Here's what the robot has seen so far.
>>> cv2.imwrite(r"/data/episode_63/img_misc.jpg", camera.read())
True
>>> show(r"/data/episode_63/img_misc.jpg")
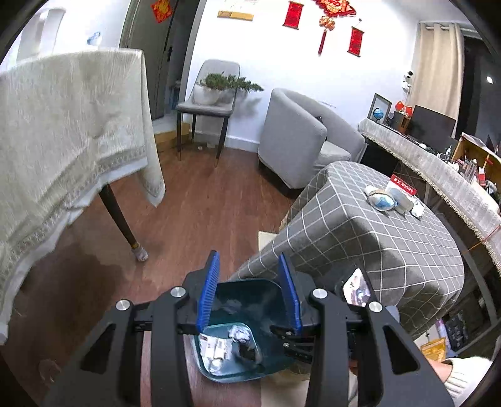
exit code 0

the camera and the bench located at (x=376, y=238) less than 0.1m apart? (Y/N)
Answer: N.
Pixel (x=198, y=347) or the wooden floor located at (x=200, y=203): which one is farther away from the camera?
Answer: The wooden floor located at (x=200, y=203).
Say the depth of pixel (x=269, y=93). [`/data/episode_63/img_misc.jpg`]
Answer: Approx. 1.494m.
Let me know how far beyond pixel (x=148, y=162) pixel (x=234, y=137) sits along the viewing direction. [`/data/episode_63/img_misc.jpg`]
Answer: Approx. 1.312m.
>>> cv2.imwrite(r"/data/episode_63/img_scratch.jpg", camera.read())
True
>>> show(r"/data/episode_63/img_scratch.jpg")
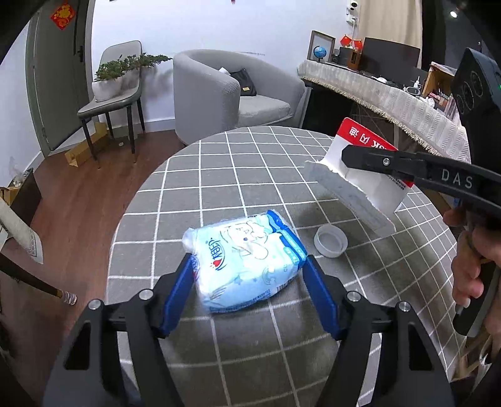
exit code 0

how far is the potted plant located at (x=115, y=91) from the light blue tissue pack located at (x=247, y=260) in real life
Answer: Approx. 1.342m.
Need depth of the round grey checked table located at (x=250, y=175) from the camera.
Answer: Approx. 0.220m.
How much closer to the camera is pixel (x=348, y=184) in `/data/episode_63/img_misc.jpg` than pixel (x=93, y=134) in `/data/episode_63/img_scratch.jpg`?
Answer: 0.726m.
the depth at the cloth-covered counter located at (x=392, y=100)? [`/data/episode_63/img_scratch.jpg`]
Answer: Approx. 0.633m.
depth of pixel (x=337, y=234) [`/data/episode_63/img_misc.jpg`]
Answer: Approx. 0.307m.
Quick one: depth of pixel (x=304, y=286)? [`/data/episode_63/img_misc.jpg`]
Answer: Approx. 0.088m.
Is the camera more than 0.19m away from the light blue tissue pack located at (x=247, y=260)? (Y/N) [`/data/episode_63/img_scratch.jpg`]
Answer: N.
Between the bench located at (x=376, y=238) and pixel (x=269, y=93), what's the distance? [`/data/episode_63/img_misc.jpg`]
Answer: Approx. 1.638m.
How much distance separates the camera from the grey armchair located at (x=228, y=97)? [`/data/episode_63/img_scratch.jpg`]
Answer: Approx. 0.674m.
